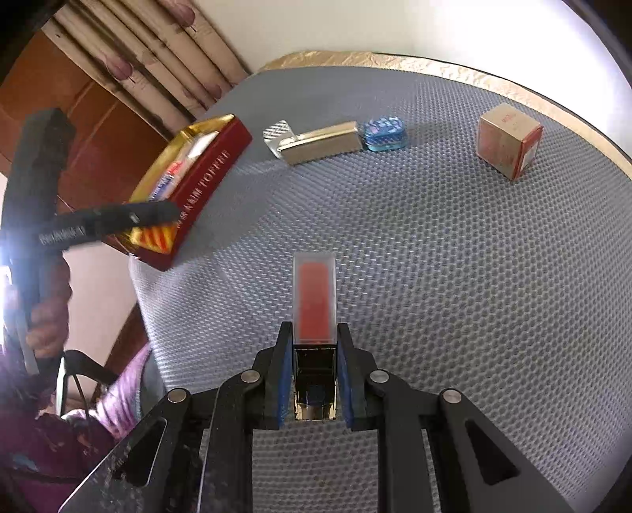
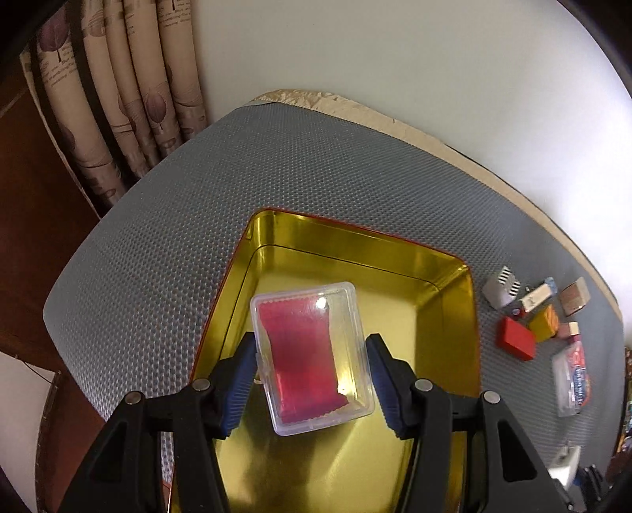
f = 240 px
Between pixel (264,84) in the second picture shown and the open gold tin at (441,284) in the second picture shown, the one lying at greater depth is pixel (264,84) in the second picture shown.
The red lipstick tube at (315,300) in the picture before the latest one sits 10 centimetres from the camera.
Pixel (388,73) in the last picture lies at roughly 34 centimetres from the camera.
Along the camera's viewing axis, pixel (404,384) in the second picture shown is 8 centimetres out.
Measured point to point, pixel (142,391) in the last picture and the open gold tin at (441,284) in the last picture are 28 centimetres apart.
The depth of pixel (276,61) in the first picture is 53 centimetres.
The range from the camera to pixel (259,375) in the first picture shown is 8 centimetres.
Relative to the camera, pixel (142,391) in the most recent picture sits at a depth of 16 centimetres.
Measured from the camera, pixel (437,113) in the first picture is 22 centimetres away.
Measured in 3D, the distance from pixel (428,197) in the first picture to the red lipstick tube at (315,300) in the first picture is 14 centimetres.
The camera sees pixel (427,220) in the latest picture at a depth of 28 centimetres.
